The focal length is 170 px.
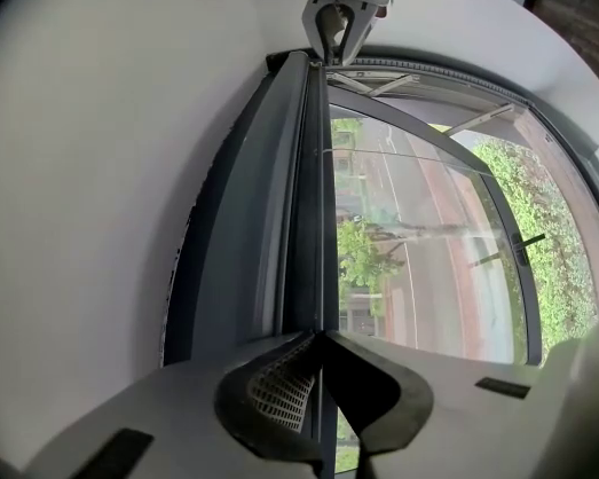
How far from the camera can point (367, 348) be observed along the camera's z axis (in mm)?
72

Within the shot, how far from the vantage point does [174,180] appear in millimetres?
148

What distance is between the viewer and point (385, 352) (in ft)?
0.212

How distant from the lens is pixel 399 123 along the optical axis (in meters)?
0.435

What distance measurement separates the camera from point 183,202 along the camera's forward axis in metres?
0.158

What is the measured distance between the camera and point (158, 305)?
0.120 metres

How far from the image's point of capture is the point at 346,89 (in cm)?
39.4

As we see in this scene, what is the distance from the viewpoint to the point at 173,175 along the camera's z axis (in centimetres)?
14.6

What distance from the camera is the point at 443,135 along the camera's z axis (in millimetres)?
432
